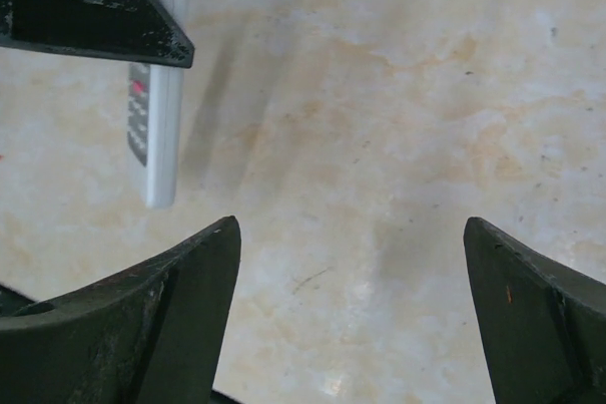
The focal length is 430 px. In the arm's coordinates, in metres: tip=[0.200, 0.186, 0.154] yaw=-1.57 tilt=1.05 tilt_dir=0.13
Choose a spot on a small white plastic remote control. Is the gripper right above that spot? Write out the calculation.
Small white plastic remote control: at (155, 82)
Where the gripper would land: (403, 233)
Offset right in the picture ≈ -0.116 m
Offset up in the picture ≈ 0.074 m
Picture right, in the arm's axes = (cos(yaw), sin(yaw)) = (cos(-1.57), sin(-1.57)) = (0.001, -1.000)
Picture up, in the arm's axes = (-sin(yaw), cos(yaw)) = (1.000, 0.001)
Move = offset right * picture right + offset up * picture up = -0.116 * (0.001, -1.000) + 0.074 * (1.000, 0.001) = (0.074, 0.116) m
Goal = tip + move = (0.200, 0.186) + (0.074, 0.116) = (0.274, 0.302) m
Length of the move = sqrt(0.074^2 + 0.116^2) = 0.138 m
Lined up (within 0.02 m)? 0.138 >= 0.02, so no
